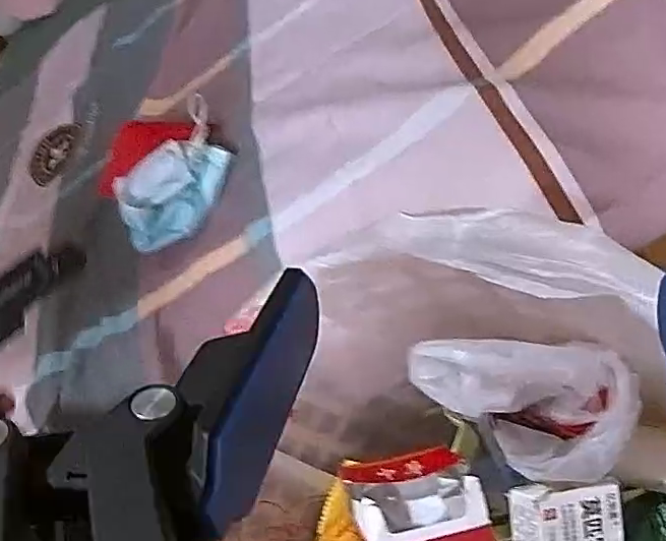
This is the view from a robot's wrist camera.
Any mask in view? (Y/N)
Y

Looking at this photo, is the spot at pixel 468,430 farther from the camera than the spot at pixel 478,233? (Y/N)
Y

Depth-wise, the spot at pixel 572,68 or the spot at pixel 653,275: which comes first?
spot at pixel 653,275

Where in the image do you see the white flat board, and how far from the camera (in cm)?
White flat board not visible

